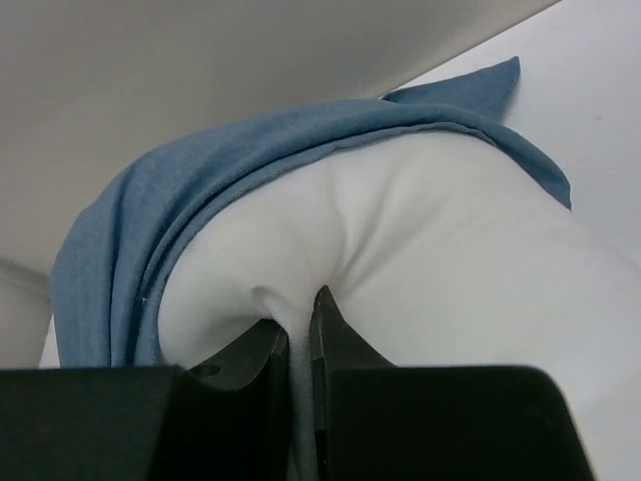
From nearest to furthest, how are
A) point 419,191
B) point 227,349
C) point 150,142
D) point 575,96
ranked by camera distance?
point 227,349
point 419,191
point 575,96
point 150,142

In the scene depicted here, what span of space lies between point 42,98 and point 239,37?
9.80 inches

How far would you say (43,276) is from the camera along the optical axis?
2.470ft

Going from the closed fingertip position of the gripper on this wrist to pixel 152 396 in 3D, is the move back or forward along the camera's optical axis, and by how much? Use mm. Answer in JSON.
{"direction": "back", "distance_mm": 117}

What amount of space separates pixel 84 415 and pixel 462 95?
46.7cm

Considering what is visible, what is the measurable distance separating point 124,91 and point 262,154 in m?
0.40

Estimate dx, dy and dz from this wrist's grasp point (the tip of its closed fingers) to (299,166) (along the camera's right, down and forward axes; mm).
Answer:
(-4, -51, 15)

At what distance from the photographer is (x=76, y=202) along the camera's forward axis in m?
0.60

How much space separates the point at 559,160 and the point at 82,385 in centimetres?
40.9

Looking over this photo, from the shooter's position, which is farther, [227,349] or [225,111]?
[225,111]

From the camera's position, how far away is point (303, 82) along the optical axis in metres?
0.49

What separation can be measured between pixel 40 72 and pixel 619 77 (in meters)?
0.60

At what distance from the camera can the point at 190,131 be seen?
20.61 inches

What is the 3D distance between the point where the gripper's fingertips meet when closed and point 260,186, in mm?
47

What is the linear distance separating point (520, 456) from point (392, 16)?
1.601 ft

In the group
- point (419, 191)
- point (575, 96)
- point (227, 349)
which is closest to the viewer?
point (227, 349)

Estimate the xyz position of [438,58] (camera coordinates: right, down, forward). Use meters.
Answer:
(0.142, -0.227, 0.481)

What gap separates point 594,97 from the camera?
0.37 m

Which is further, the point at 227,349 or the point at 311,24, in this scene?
the point at 311,24

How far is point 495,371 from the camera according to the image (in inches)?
1.27

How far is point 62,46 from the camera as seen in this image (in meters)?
0.42

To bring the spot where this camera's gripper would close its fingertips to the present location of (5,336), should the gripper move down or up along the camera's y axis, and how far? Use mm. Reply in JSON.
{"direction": "down", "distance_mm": 146}

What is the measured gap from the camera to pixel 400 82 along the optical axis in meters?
0.50

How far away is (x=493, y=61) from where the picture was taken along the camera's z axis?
454mm

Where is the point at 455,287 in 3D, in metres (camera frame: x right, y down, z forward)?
(0.059, 0.020, 0.176)

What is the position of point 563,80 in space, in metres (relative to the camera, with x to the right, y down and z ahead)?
(0.245, -0.165, 0.396)

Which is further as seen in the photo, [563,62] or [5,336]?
[5,336]
